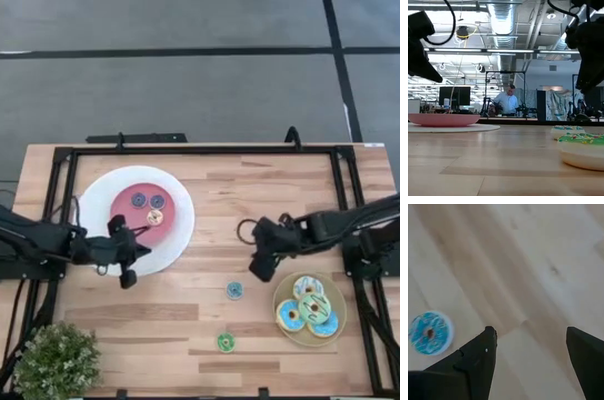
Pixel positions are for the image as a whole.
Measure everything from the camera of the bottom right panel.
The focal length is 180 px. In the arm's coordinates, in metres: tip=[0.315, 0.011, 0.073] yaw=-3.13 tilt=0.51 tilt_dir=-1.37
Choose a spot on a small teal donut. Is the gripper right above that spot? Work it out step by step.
Small teal donut: pixel (429, 333)
Going straight down, the gripper lands at: (533, 332)
Gap right in the image ≈ -0.110 m
Gap up in the image ≈ -0.003 m
Image right, in the arm's axes = (cos(yaw), sin(yaw)) = (cos(-3.13), sin(-3.13)) = (-1.000, -0.012)
Image up, in the arm's axes = (-sin(yaw), cos(yaw)) = (0.012, -1.000)
Move = gap right · image right + gap up · image up = -0.110 · (-1.000, -0.012) + (-0.003) · (0.012, -1.000) = (0.110, 0.004) m
Target = tip + move = (0.315, 0.011) + (0.110, 0.004) = (0.425, 0.015) m
Distance to move = √(0.110² + 0.004²) = 0.110 m
Lined up (within 0.02 m)? 0.110 ≥ 0.02, so no
